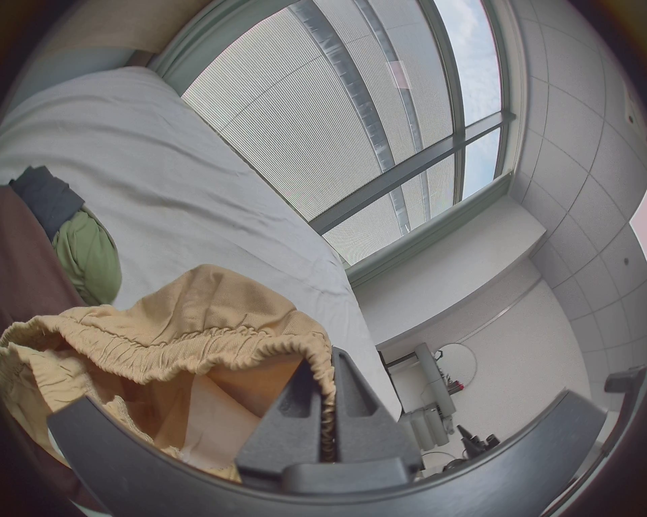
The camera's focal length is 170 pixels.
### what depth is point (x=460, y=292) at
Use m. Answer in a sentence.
Along the camera's viewing axis, point (x=460, y=292) is 1.663 metres out.

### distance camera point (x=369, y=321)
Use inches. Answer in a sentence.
Point (x=369, y=321) has a depth from the camera of 79.7 inches.

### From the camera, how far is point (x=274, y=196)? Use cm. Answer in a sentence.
Point (x=274, y=196) has a depth from the camera of 101.4 centimetres.

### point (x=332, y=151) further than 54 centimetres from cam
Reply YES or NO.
YES

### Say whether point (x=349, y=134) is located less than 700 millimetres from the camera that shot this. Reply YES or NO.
NO

